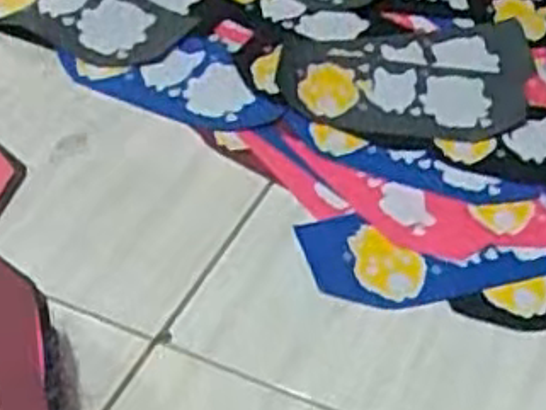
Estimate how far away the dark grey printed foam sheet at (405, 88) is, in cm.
85.8
